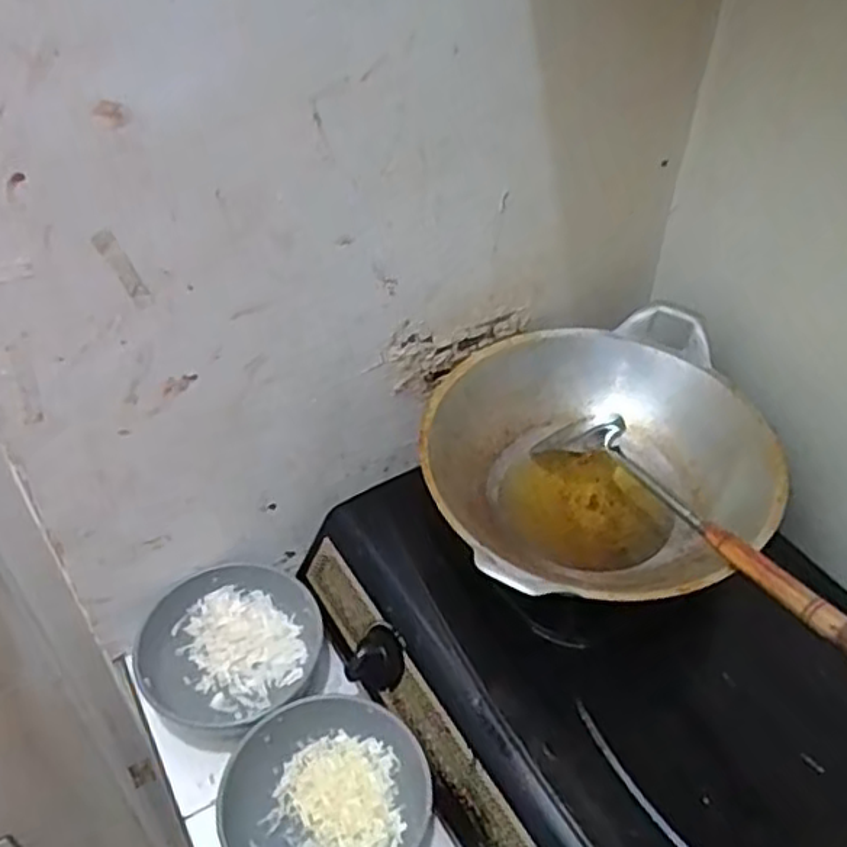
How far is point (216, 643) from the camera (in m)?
0.733
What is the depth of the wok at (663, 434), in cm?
71.8
